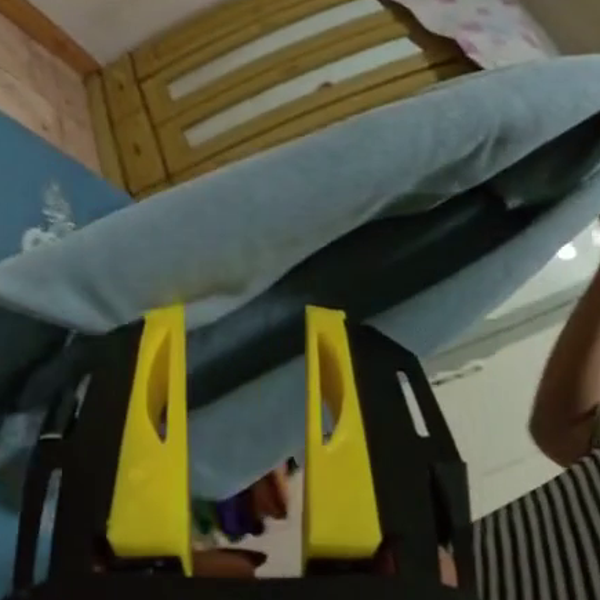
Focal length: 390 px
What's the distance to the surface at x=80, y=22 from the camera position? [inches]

61.8 inches, roughly.

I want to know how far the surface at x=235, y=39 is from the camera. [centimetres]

I'd estimate 179.2 centimetres.

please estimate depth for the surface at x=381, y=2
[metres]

1.718 metres or so.

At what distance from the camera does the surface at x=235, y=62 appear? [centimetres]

Its depth is about 178.0 centimetres.

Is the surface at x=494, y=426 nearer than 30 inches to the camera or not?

no

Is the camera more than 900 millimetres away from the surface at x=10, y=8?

yes

